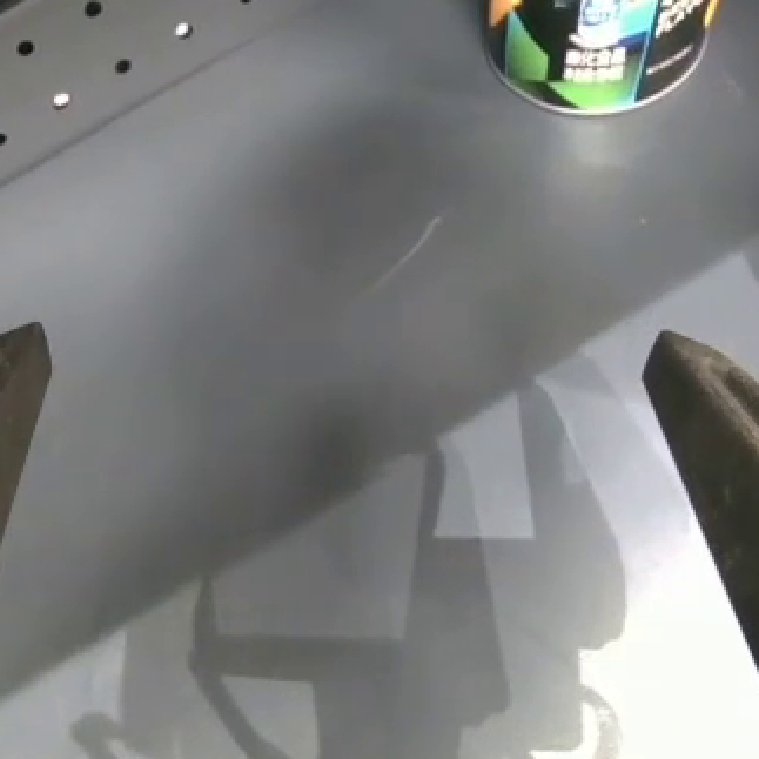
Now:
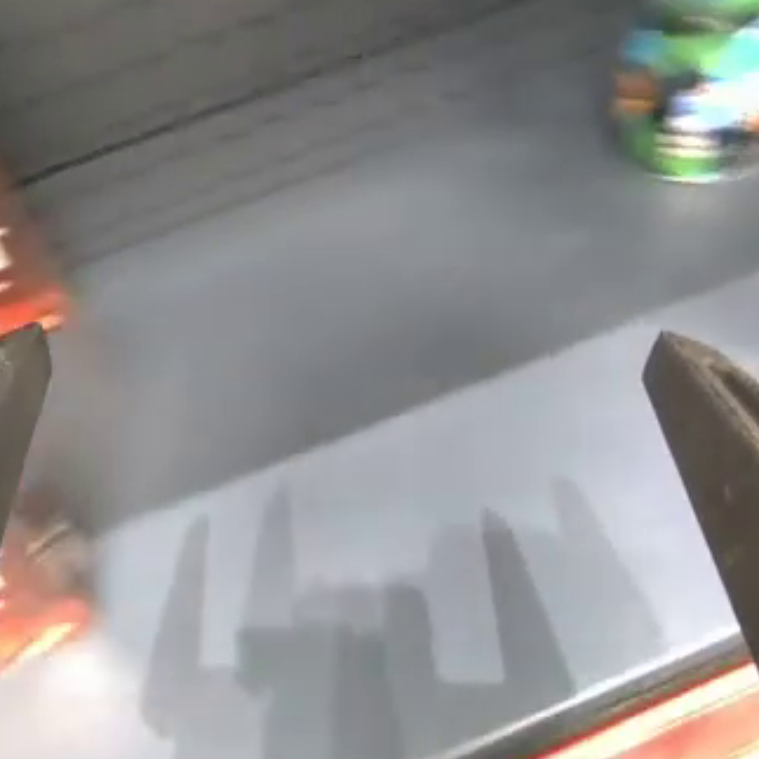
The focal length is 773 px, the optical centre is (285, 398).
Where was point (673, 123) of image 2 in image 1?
[567, 36]
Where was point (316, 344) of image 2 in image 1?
[50, 492]
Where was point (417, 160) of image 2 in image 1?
[190, 121]
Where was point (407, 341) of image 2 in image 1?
[188, 471]
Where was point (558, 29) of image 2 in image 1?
out of view
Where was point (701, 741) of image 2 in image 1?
out of view
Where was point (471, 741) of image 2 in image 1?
out of view
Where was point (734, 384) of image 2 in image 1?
on the gripper
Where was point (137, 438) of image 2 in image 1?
out of view
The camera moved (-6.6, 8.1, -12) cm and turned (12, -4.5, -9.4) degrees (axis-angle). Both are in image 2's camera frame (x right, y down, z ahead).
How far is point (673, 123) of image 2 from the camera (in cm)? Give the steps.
Same point in image 1: (567, 36)
Lens distortion: small
With the camera's turn undone = (567, 36) rotated by (-12, 4.5, 9.4) degrees = (658, 262)
Disparity in y = 262 − 123 = 139 px
Pixels from centre = 262 − 398 = -136 px
Depth = (focal length × move down − pixels from centre × move ahead) ÷ disparity = (773 × 8.1 − (-136) × (-12)) ÷ 139 = (6261.3 − 1632) ÷ 139 = 4629.3 ÷ 139 = 33.3 cm
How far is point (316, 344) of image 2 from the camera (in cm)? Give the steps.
Same point in image 1: (50, 492)
Lens distortion: small
With the camera's turn undone = (50, 492) rotated by (-12, 4.5, 9.4) degrees = (80, 622)
Disparity in y = 622 − 344 = 278 px
Pixels from centre = 622 − 398 = 224 px
Depth = (focal length × move down − pixels from centre × move ahead) ÷ disparity = (773 × 8.1 − 224 × (-12)) ÷ 278 = (6261.3 − (-2688)) ÷ 278 = 8949.3 ÷ 278 = 32.2 cm
